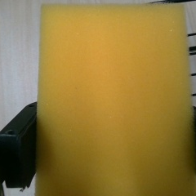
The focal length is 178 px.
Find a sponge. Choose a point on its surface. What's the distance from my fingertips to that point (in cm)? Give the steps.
Where the fingertips would meet: pixel (106, 108), depth ≈ 11.2 cm
Sponge: pixel (113, 102), depth ≈ 6.7 cm
Ahead = object depth - fingertip depth = 6.7 - 11.2 = -4.5 cm
Right of the fingertips ≈ -0.1 cm
Down from the fingertips ≈ -0.5 cm
Distance = √(ahead² + right² + down²) = √((-4.5)² + (-0.1)² + (-0.5)²) = 4.5 cm
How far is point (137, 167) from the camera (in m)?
0.065
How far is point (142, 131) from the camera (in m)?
0.066
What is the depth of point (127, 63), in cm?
6.9
